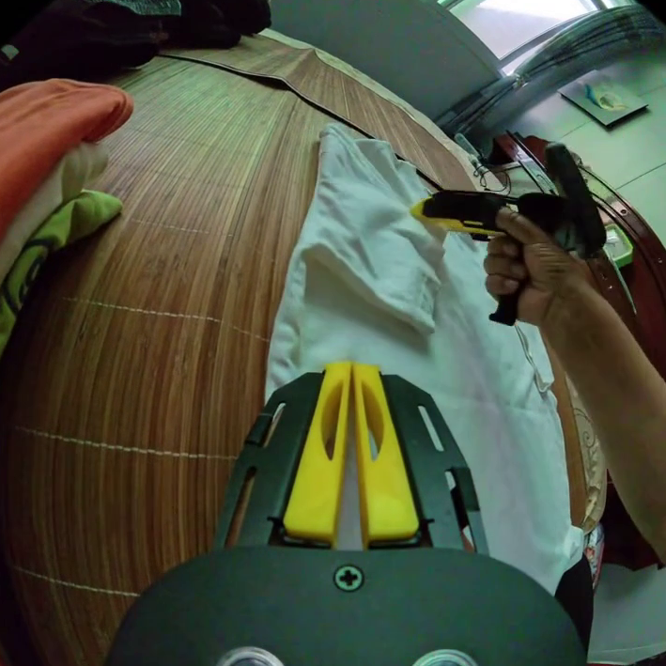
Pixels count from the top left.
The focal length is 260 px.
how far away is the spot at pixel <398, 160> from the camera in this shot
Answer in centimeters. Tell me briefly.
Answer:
The spot at pixel <398, 160> has a depth from the camera of 46.0 cm.
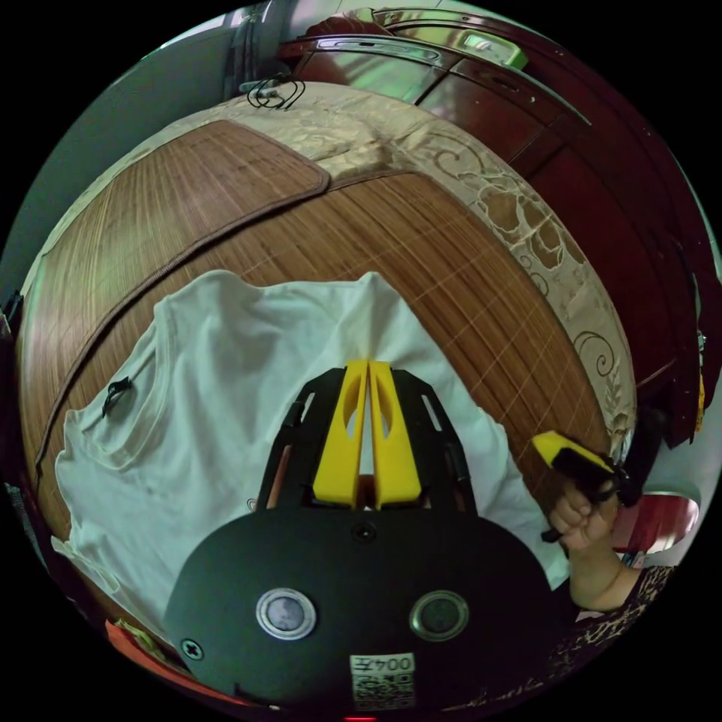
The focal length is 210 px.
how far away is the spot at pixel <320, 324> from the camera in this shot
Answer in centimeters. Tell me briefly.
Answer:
The spot at pixel <320, 324> has a depth from the camera of 21.2 cm.
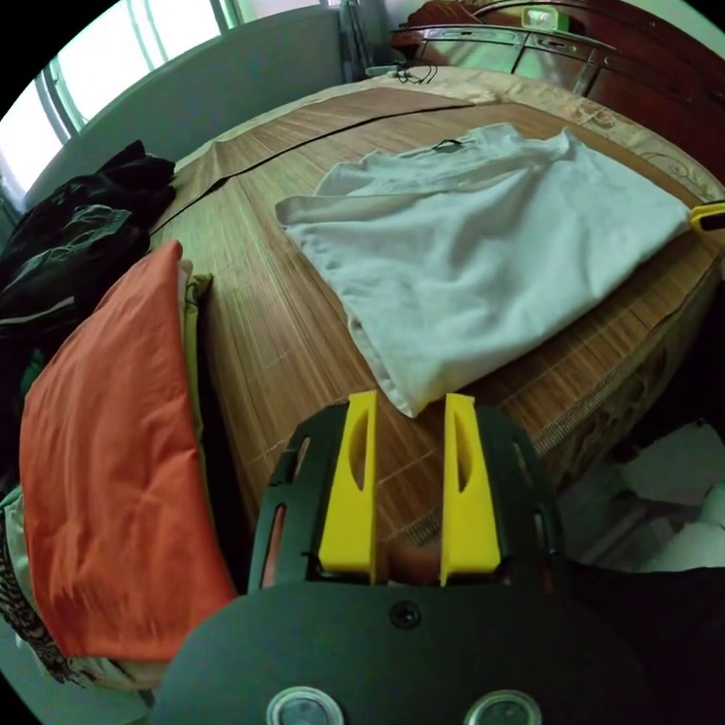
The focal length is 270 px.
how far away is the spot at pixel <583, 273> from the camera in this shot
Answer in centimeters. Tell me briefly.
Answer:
The spot at pixel <583, 273> has a depth from the camera of 24.7 cm.
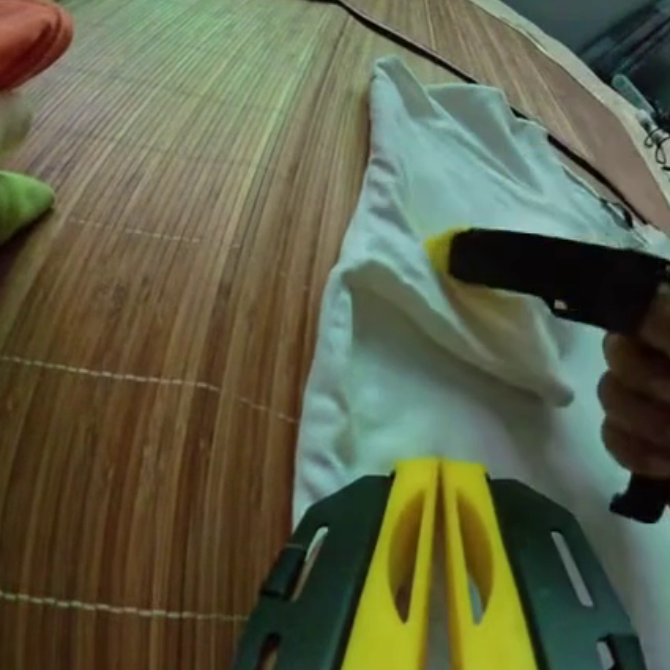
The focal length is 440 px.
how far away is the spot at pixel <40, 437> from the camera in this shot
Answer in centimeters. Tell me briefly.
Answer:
The spot at pixel <40, 437> has a depth from the camera of 13.7 cm.
